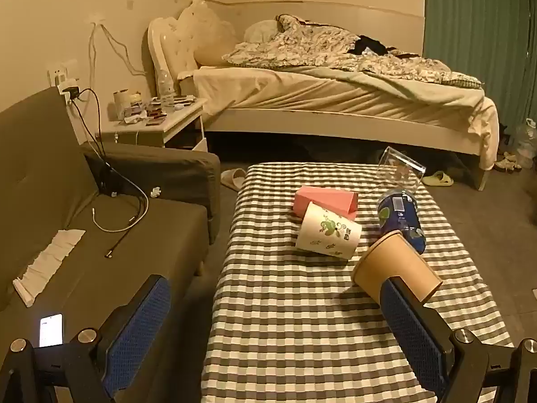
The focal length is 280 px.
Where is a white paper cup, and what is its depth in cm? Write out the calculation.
Pixel: (325, 232)
Opposite edges: (301, 224), (358, 241)
Size in pixels = √((358 - 301)² + (241 - 224)²) = 59 px
True size ≈ 8.2 cm
Depth = focal length × true size / size in pixels = 280 × 8.2 / 59 = 38.9 cm
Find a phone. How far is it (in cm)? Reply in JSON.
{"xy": [51, 325], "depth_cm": 43.8}
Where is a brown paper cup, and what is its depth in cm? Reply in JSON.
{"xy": [390, 256], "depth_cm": 29.1}
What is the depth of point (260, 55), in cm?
146.9
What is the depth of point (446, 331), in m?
0.070
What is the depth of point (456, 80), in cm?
121.4
